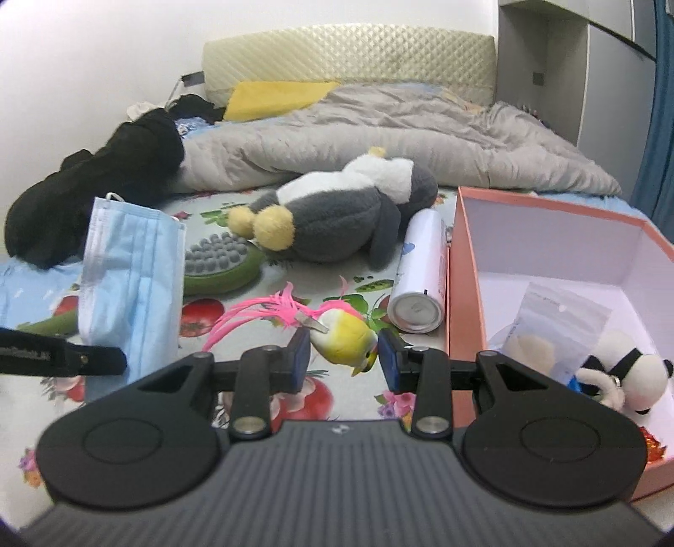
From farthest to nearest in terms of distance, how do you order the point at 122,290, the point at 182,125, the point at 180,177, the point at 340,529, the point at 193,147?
the point at 182,125, the point at 193,147, the point at 180,177, the point at 122,290, the point at 340,529

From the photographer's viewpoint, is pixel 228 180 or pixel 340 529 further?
pixel 228 180

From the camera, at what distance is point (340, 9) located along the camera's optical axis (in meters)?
1.459

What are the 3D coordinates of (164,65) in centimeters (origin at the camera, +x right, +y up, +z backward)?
(-120.9, 133.0, -158.1)

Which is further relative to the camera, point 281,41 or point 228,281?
point 281,41

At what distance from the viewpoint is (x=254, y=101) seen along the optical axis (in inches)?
59.76

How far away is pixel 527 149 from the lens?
0.694 m

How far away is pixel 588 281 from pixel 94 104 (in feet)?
6.804

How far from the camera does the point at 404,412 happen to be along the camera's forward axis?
24.5 centimetres

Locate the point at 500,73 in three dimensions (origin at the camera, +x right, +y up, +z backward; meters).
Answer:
(1.013, 1.198, -1.558)

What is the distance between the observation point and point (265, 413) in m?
0.061

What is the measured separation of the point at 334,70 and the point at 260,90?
1.494 feet

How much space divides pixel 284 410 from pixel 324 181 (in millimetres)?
272

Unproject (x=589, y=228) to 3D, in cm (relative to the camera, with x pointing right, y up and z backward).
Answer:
(33.6, 4.3, -32.6)

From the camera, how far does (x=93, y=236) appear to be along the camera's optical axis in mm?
185

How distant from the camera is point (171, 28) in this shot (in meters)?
1.431

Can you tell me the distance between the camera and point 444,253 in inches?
14.59

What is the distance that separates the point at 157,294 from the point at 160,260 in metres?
0.030

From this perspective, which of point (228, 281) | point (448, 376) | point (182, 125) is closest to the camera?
point (448, 376)

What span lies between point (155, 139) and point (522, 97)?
2.102 meters

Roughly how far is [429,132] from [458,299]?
0.513 metres

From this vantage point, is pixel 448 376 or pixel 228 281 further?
pixel 228 281

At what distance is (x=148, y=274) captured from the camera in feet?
0.704
